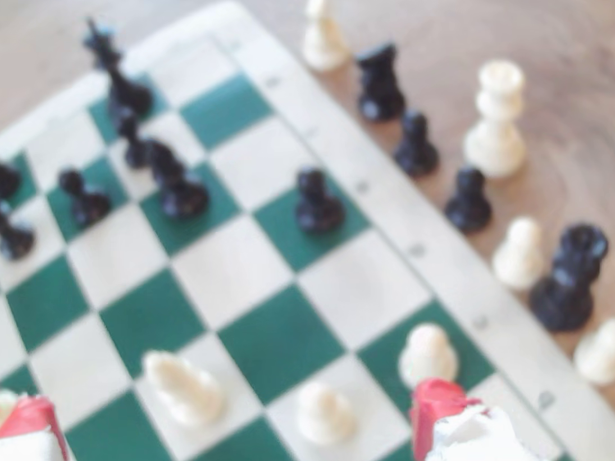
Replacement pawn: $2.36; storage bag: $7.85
What's the distance to the pawn at (x=427, y=353) from the camera position, in cm? Answer in a sentence.
It's 21.1 cm away.

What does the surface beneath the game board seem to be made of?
It seems to be made of wood.

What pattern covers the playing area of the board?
Green and white checks

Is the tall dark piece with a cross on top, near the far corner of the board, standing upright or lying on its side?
Standing upright

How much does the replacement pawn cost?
$2.36

